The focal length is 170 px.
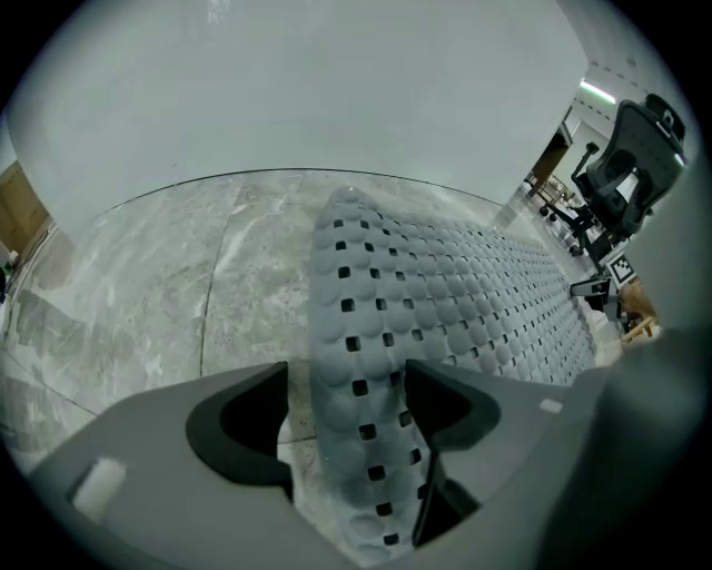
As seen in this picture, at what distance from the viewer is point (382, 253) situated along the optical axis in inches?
5.25

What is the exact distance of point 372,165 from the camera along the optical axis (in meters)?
0.285

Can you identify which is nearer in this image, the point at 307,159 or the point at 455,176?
the point at 307,159

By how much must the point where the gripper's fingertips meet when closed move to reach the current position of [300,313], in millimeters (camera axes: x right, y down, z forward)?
(-51, -28, 25)

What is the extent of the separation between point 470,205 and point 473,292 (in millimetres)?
331

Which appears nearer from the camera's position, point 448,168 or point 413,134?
point 413,134

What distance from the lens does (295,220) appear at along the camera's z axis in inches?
7.51

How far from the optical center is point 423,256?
143mm

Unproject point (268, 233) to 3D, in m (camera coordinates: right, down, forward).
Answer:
(-0.094, -0.056, 0.173)

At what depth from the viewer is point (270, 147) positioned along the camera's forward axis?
0.215 m

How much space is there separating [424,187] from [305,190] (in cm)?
25.2

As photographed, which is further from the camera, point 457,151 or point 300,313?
point 457,151

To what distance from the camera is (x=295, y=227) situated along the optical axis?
18.5 cm

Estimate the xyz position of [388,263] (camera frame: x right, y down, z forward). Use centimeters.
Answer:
(2.8, -1.6, 13.0)

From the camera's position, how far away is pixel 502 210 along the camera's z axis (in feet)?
1.347

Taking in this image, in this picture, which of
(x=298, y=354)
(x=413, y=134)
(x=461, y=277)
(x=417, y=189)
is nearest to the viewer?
(x=298, y=354)

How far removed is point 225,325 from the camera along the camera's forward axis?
11.7 centimetres

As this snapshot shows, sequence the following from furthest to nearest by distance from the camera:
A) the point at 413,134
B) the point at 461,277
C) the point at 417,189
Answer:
the point at 417,189
the point at 413,134
the point at 461,277

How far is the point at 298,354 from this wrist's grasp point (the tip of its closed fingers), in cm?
4.9

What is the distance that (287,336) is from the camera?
4.84 inches

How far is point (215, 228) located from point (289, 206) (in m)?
0.098

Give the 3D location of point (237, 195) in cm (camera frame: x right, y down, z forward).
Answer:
(-16.8, -12.8, 20.1)

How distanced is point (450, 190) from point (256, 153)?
0.425 metres

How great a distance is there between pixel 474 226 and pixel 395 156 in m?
0.199

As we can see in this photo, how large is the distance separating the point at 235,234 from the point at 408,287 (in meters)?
0.190

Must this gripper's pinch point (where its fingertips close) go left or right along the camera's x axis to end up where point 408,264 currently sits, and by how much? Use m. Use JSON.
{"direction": "right", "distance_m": 0.039}
